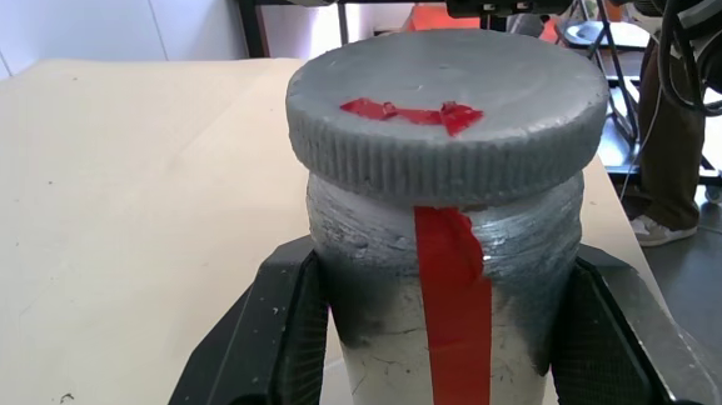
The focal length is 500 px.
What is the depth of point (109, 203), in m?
0.389
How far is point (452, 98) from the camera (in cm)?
6.7
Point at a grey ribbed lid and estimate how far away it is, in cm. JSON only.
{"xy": [542, 96], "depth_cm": 6.6}
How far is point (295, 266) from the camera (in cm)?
7.8
